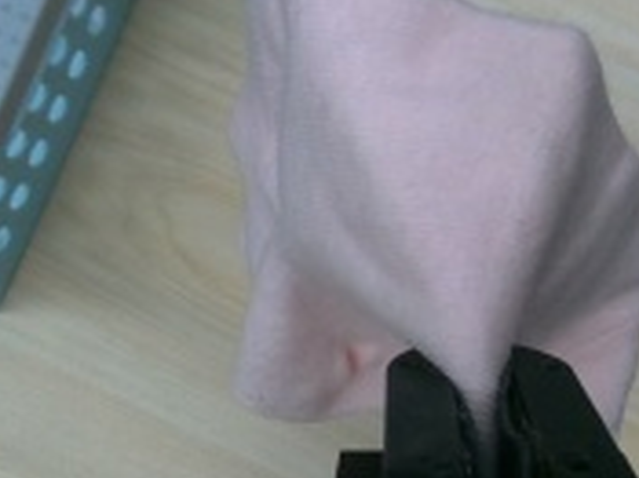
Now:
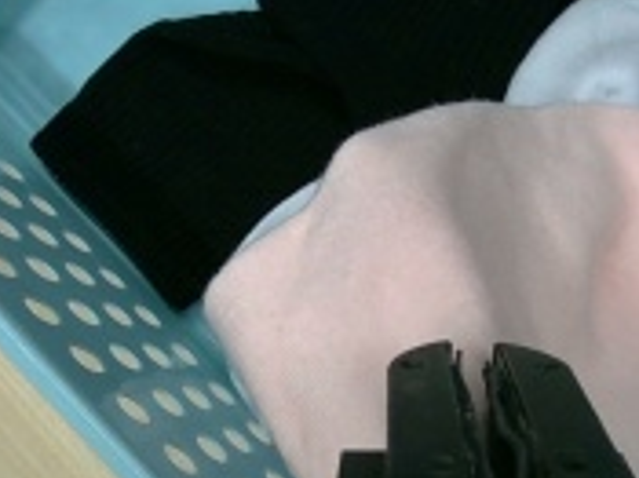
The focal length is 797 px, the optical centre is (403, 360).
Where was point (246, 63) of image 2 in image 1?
out of view
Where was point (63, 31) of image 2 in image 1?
out of view
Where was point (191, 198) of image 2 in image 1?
out of view
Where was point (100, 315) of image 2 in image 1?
out of view
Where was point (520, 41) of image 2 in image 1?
out of view
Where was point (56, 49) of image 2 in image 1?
out of view
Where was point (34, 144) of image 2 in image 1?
out of view
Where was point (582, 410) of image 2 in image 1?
on the gripper
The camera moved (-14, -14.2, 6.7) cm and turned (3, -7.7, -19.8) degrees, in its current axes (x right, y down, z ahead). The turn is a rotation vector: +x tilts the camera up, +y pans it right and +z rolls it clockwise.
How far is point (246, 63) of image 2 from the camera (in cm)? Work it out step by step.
Match in image 1: out of view, so can't triangulate
Depth by eye ≈ 21.8 cm
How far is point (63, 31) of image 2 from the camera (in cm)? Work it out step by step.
Match in image 1: out of view, so can't triangulate
Depth by eye ≈ 24.4 cm
